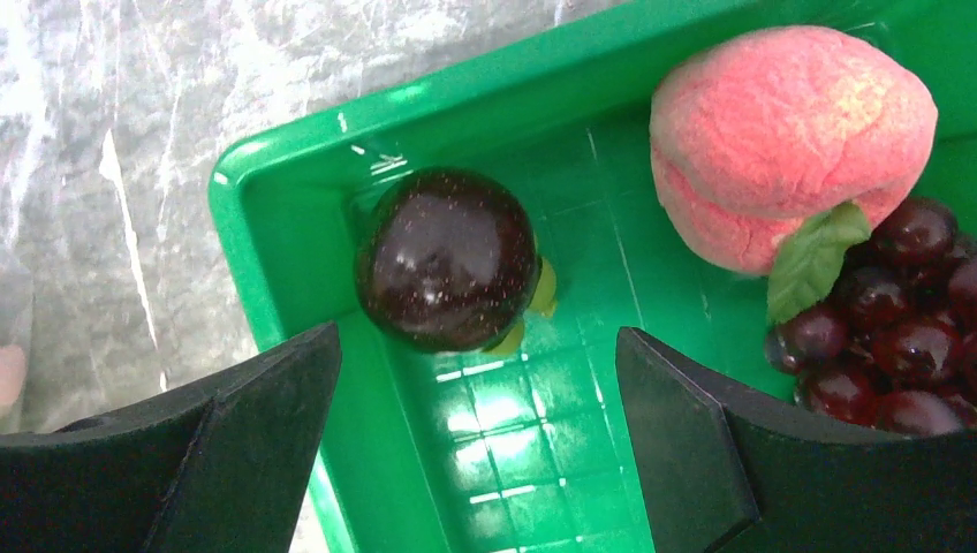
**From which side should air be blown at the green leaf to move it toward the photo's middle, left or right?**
right

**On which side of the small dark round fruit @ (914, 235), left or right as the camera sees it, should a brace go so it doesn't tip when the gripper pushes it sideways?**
right

